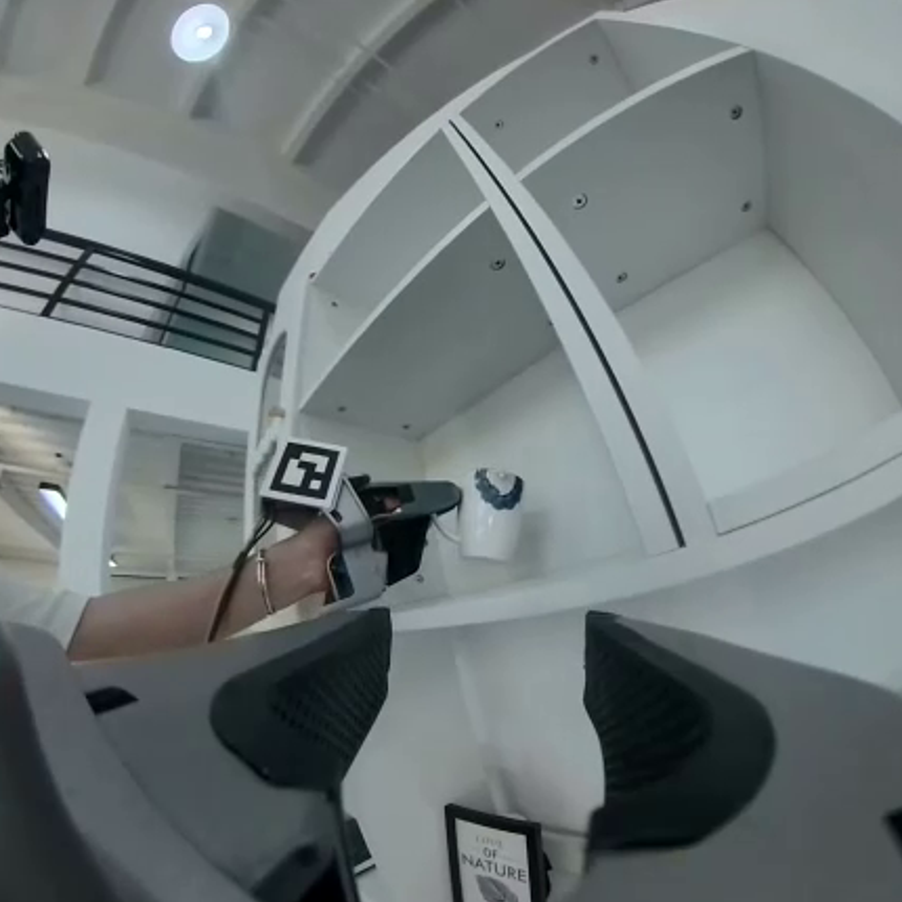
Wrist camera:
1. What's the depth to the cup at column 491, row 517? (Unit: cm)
32.3 cm
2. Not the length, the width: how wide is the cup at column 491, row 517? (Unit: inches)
2.6 in
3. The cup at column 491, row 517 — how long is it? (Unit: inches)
3.8 in
